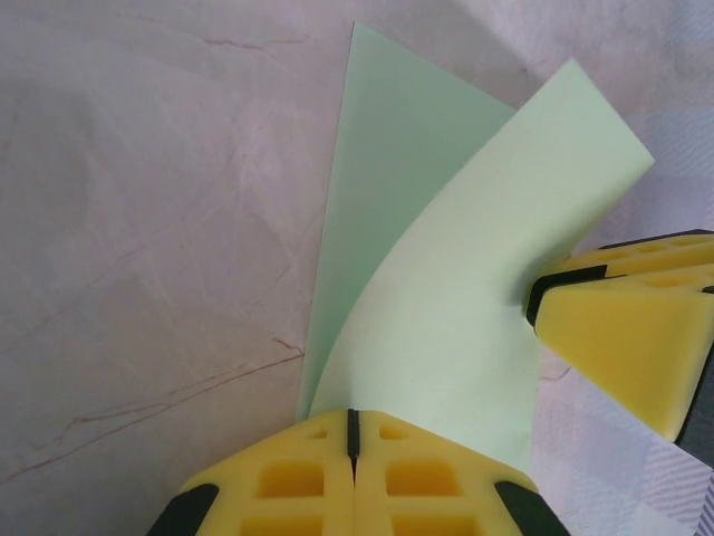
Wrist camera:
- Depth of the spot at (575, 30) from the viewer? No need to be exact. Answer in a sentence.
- The camera sees the spot at (575, 30) at a depth of 127 millimetres.
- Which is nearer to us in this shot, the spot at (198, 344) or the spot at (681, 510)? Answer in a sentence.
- For the spot at (198, 344) versus the spot at (681, 510), closer to the camera is the spot at (198, 344).
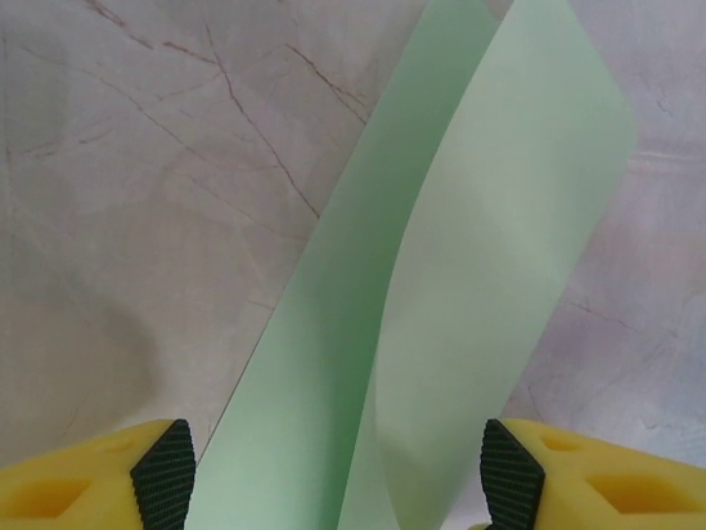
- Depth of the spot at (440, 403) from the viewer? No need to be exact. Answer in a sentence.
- The camera sees the spot at (440, 403) at a depth of 158 millimetres.
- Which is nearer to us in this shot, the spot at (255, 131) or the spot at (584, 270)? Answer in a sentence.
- For the spot at (255, 131) versus the spot at (584, 270), closer to the camera is the spot at (255, 131).
